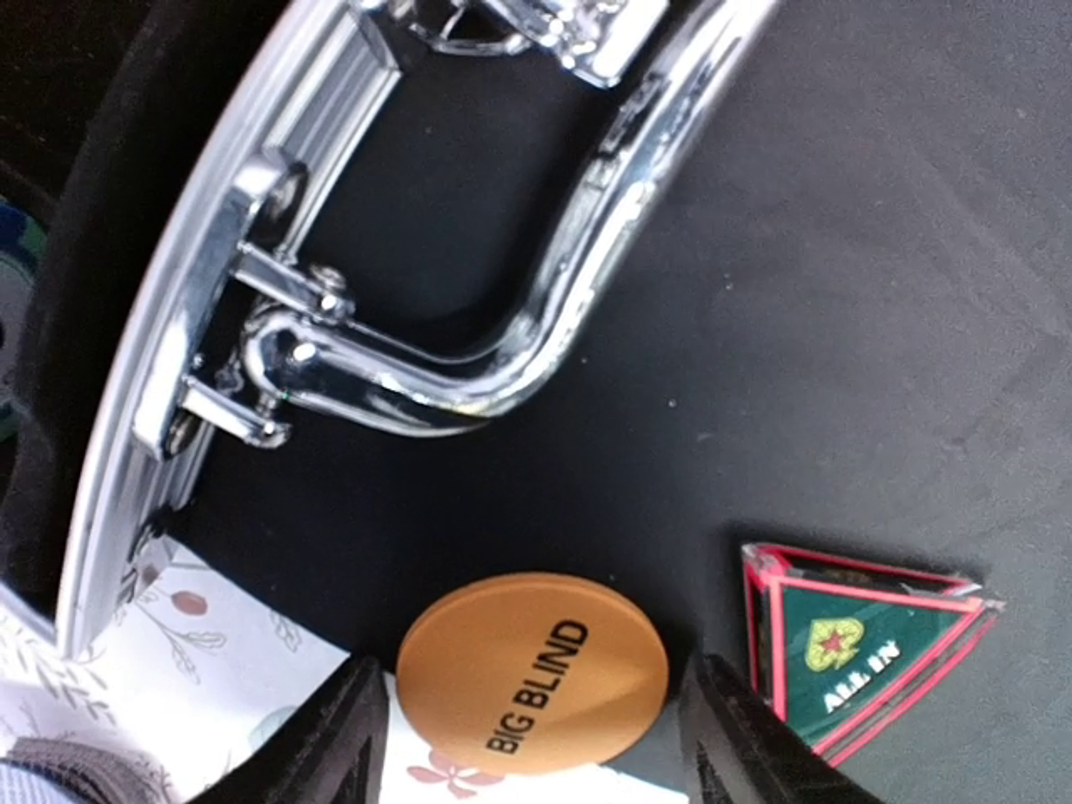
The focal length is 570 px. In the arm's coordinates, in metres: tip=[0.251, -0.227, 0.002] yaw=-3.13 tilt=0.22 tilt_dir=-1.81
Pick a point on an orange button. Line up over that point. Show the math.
Orange button: at (533, 670)
Spot straight below the gripper: (533, 683)
Offset right in the picture ≈ 0.000 m
Offset up in the picture ≈ 0.006 m
Picture right, in the arm's axes = (cos(yaw), sin(yaw)) = (cos(-3.13), sin(-3.13)) = (-1.000, -0.012)
Picture up, in the arm's axes = (-sin(yaw), cos(yaw)) = (0.012, -1.000)
Move = offset right * picture right + offset up * picture up = 0.000 * (-1.000, -0.012) + 0.006 * (0.012, -1.000) = (0.000, -0.006) m
New position = tip + move = (0.251, -0.227) + (0.000, -0.006) = (0.251, -0.233) m
Length of the move = sqrt(0.000^2 + (-0.006)^2) = 0.006 m
Lined up to begin with (within 0.02 m)? 0.006 < 0.02, so yes
